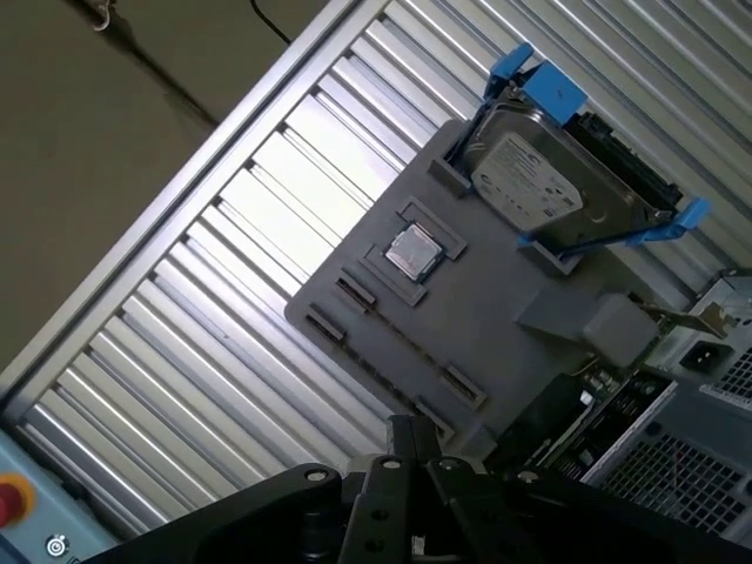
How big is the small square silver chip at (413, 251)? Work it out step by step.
Physical size ≈ 3.5 cm
Endpoints: (397, 235), (430, 269)
Apparent size = sqrt((430 - 397)^2 + (269 - 235)^2) = 47 px
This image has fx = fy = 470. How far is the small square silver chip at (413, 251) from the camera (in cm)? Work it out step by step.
Depth = focal length * physical size / apparent size = 470 * 3.5 / 47 = 35.0 cm
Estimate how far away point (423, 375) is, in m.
0.361
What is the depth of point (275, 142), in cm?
36.8
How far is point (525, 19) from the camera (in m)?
0.366
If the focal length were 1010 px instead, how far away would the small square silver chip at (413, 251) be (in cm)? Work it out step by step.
Depth = focal length * physical size / apparent size = 1010 * 3.5 / 47 = 75.2 cm
